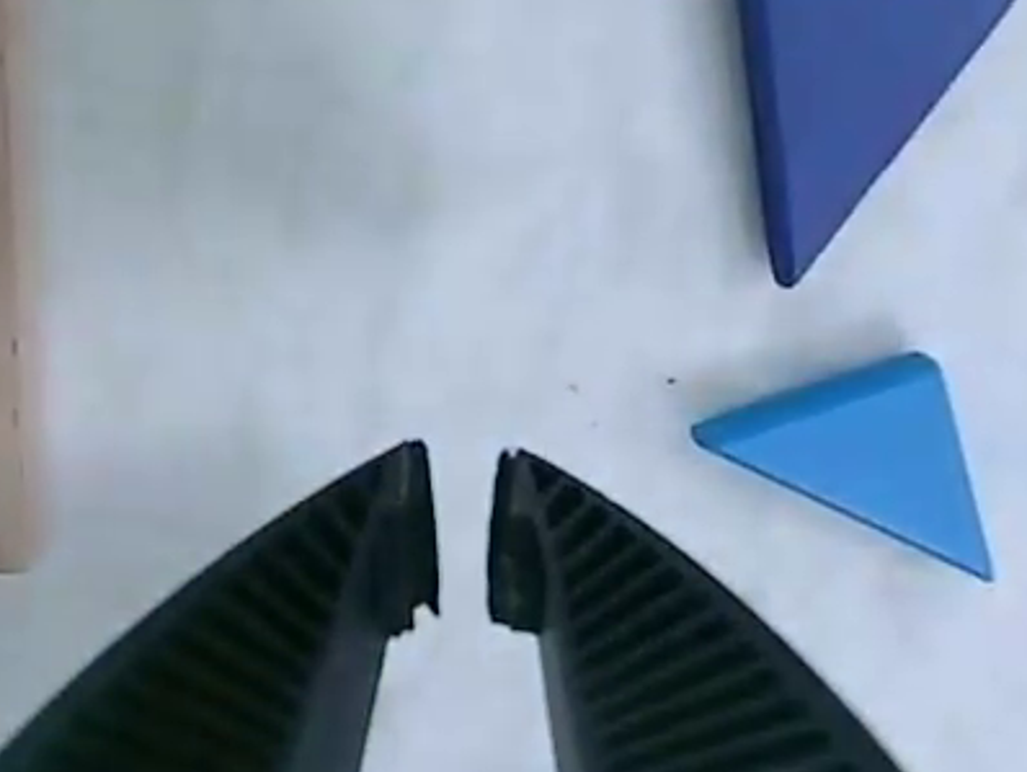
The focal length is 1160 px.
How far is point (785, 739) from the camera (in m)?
0.09
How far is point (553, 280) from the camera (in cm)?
16.2
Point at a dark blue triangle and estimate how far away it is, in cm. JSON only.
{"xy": [847, 3], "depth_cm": 14.7}
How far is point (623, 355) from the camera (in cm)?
16.4
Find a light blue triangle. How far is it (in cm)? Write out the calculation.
Location: (860, 453)
Opposite edges: (839, 510), (913, 352)
Size in pixels = √((913 - 839)² + (510 - 352)²) = 174 px
Actual size ≈ 2.4 cm
Depth = focal length × actual size / size in pixels = 1160 × 2.4 / 174 = 16.0 cm
